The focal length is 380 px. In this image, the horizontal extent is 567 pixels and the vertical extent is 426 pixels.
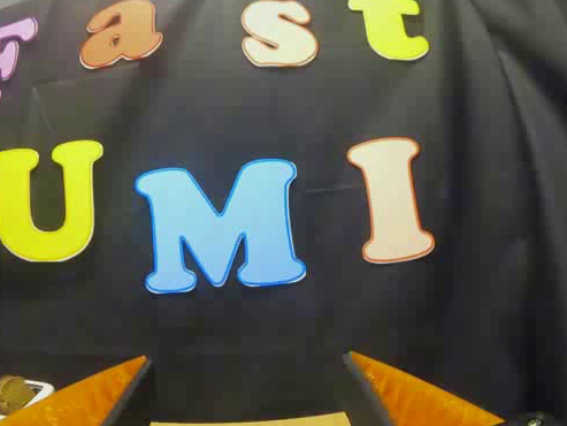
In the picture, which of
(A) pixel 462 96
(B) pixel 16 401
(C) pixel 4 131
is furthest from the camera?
(A) pixel 462 96

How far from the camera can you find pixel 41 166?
2.317 feet

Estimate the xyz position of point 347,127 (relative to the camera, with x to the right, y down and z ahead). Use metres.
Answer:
(0.150, -0.220, 0.819)

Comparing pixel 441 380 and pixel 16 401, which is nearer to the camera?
pixel 16 401

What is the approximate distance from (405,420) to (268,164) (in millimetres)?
722

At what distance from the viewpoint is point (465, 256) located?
0.779 meters

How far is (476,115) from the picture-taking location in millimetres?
808

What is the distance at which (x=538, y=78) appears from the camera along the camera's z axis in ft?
2.468

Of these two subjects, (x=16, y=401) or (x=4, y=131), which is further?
(x=4, y=131)

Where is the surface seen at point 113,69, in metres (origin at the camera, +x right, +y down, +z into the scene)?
(-0.399, -0.390, 0.755)

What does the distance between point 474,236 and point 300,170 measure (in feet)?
1.434

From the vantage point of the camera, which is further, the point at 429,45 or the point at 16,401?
the point at 429,45

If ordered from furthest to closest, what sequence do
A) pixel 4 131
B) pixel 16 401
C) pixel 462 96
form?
pixel 462 96 → pixel 4 131 → pixel 16 401

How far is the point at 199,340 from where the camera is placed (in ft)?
2.383

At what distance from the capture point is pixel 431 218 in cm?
79.6

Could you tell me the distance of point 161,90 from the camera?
773mm

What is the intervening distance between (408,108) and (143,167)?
637 millimetres

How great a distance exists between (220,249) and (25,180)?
49.0 centimetres

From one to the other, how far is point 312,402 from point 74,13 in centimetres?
127.9

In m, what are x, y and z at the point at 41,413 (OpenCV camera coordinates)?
(-0.072, 0.072, 0.079)

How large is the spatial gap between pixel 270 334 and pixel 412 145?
57.1 cm

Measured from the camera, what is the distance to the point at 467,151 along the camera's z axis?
803 mm

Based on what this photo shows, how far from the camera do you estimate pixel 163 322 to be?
721mm
